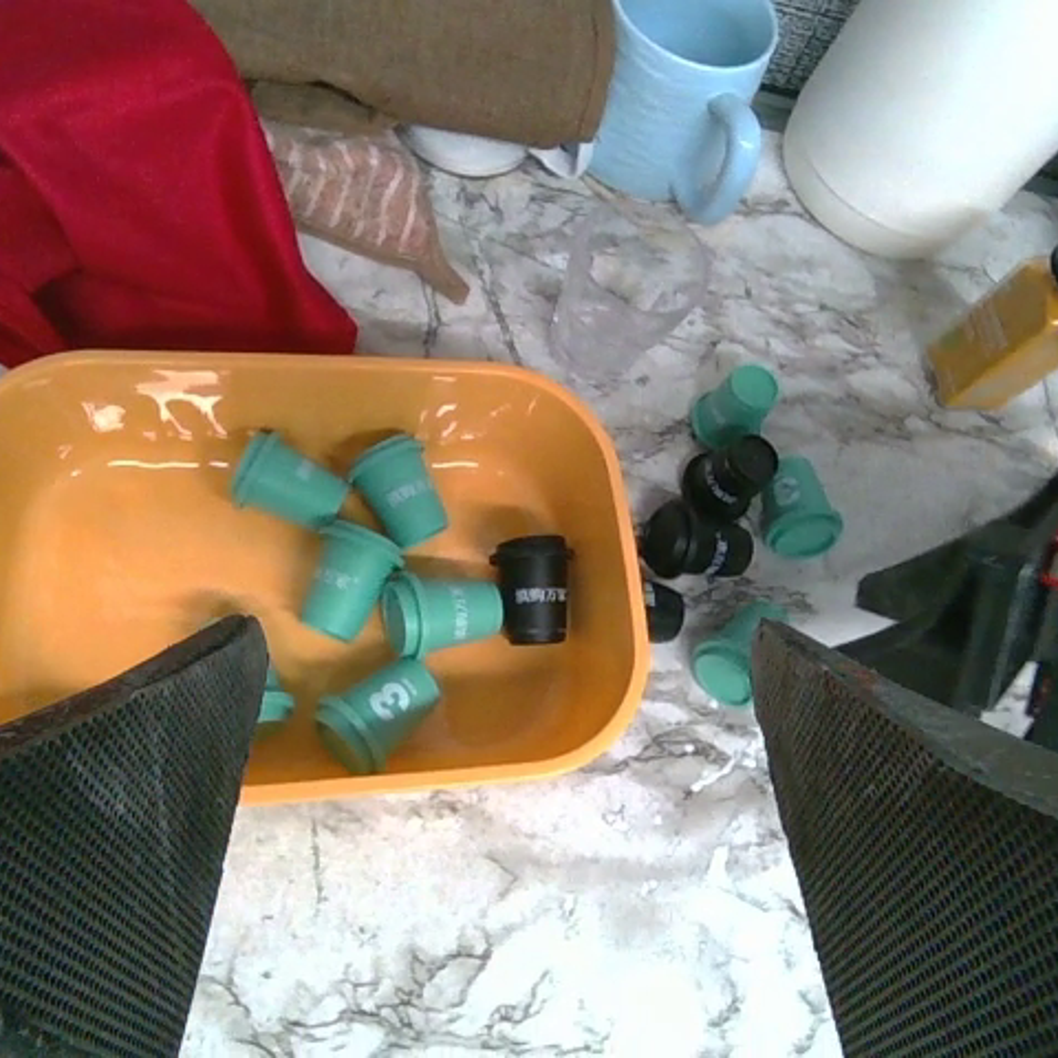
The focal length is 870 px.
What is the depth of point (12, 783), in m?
0.078
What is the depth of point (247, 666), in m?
0.140
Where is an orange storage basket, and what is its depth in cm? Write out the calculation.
Location: (31, 552)
Endpoints: (273, 803), (282, 358)
Size in the image = √((282 − 273)² + (803 − 358)²) = 445 px
Actual size ≈ 16.2 cm
Depth = focal length × actual size / size in the image = 870 × 16.2 / 445 = 31.7 cm
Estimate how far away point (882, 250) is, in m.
0.511
